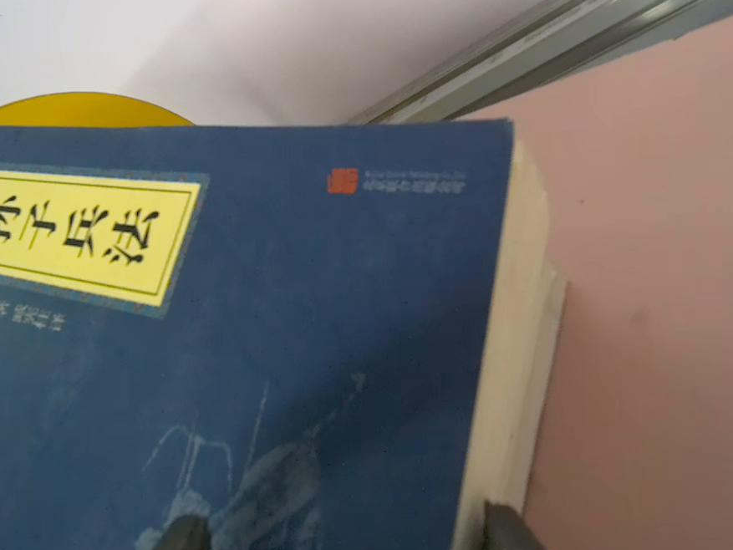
measured depth of the surface at x=472, y=55: 10.7 inches
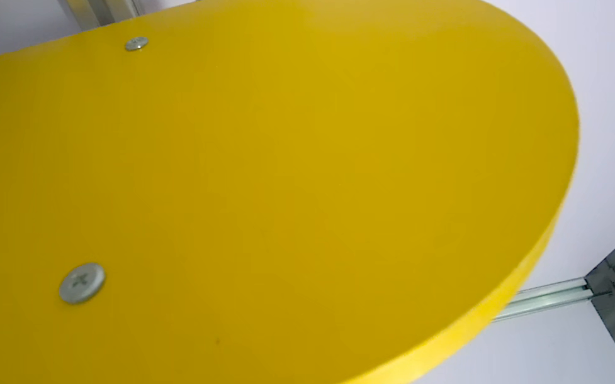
measured depth of the surface at x=214, y=29: 7.3 inches
